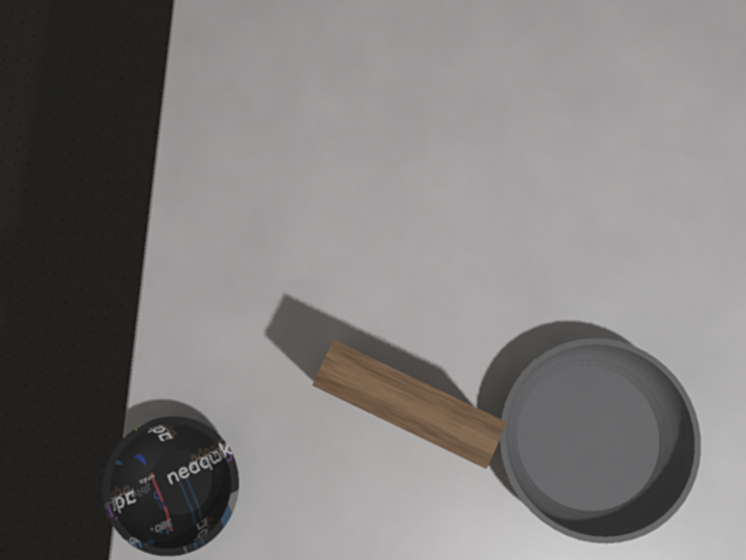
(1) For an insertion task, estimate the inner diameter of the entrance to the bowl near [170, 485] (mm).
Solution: 77 mm
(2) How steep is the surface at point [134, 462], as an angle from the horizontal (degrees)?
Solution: 49 degrees
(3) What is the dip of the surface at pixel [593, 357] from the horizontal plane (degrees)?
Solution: 53 degrees
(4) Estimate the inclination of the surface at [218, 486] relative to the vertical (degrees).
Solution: 49 degrees
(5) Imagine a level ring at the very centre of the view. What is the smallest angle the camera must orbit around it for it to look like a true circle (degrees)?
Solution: 10 degrees
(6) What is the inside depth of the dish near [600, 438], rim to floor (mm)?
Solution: 28 mm
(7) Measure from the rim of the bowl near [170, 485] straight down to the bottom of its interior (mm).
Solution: 24 mm
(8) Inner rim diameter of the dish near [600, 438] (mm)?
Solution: 120 mm
